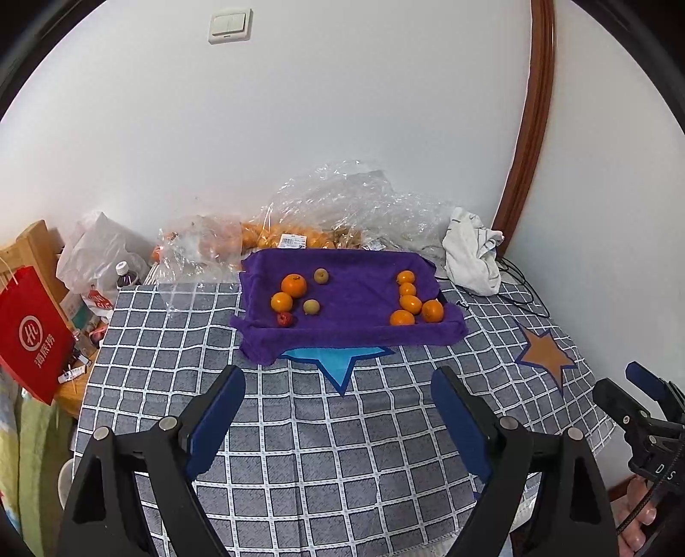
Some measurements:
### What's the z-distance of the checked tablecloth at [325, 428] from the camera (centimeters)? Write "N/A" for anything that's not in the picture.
Approx. 28.6 centimeters.

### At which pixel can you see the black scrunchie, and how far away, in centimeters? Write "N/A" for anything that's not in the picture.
N/A

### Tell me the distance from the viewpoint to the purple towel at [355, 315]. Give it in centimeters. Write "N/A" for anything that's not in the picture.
Approx. 43.2 centimeters.

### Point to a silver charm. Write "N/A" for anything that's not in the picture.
N/A

